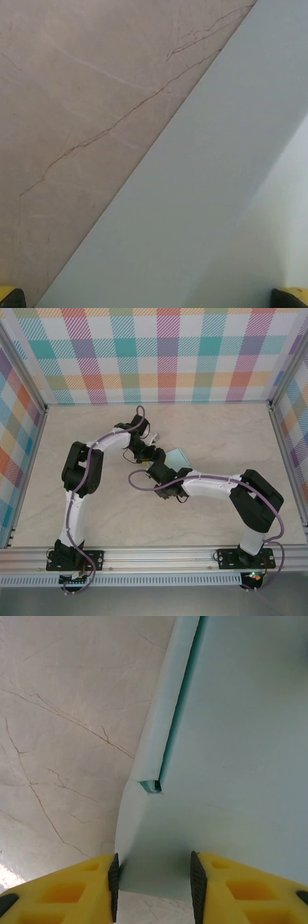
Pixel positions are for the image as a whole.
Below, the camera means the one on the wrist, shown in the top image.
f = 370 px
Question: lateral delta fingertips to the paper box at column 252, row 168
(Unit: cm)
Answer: right by 2.2cm

